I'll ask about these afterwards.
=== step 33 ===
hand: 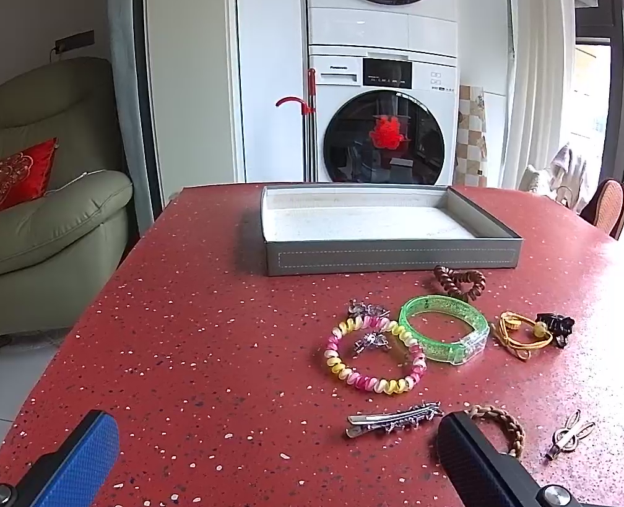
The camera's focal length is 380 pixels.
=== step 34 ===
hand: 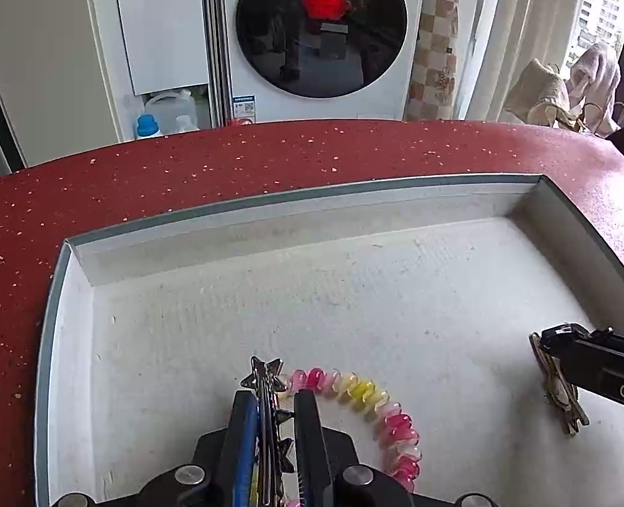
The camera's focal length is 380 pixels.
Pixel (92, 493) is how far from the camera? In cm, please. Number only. 10.5
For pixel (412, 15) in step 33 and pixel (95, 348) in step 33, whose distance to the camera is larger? pixel (412, 15) in step 33
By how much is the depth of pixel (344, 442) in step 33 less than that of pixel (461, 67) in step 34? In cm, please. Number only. 102.7
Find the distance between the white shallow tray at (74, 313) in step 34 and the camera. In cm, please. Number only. 14.6
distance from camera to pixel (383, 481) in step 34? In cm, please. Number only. 6.9
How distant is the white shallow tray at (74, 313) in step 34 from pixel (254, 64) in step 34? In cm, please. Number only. 102.0
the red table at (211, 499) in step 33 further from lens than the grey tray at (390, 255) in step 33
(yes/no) No
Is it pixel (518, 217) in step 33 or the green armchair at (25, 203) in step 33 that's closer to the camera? pixel (518, 217) in step 33
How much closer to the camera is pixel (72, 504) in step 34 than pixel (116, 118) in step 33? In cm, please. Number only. 127.0
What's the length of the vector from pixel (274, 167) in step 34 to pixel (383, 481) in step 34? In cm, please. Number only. 22.4
